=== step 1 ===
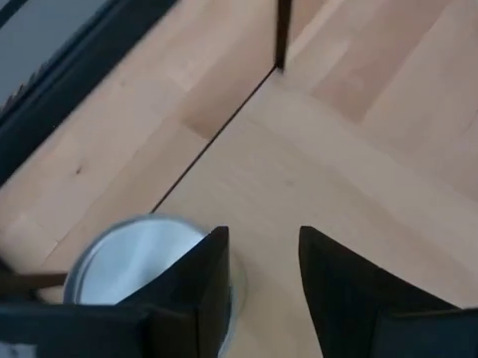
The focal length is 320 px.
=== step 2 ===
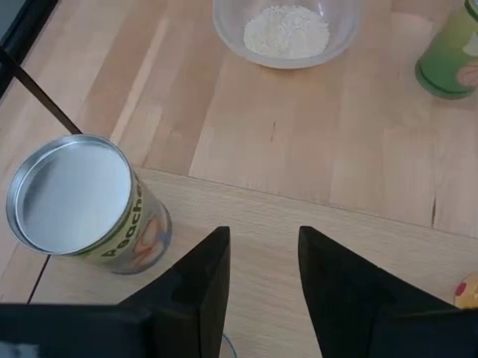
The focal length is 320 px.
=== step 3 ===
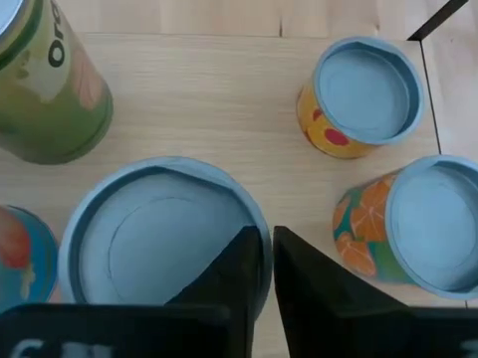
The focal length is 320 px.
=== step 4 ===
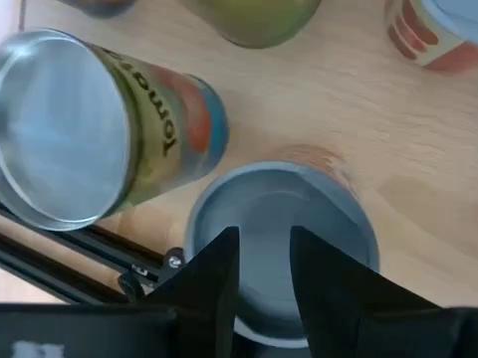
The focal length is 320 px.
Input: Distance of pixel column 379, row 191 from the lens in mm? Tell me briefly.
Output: 173 millimeters.
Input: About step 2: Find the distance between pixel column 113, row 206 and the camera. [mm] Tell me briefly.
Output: 168 millimeters, roughly.
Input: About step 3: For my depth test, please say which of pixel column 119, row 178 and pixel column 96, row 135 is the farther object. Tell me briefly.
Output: That would be pixel column 96, row 135.
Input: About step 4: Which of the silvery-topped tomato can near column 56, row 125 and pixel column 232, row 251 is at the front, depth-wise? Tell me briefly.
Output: Pixel column 232, row 251 is in front.
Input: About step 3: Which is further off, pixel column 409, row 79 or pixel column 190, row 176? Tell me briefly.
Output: I think pixel column 409, row 79.
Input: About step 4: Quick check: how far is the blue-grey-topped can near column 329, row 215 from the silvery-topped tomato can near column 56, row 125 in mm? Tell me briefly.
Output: About 99 millimeters.
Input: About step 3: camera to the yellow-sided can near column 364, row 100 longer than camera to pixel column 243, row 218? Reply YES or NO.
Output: YES
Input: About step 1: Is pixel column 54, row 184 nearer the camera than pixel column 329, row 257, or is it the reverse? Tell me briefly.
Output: Pixel column 329, row 257, by the look of it.
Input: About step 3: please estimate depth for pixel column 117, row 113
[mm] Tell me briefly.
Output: Roughly 192 millimeters.
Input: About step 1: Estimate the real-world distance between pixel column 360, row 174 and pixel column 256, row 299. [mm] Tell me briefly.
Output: Best guess: 111 millimeters.
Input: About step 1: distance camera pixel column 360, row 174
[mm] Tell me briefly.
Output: Somewhere near 226 millimeters.
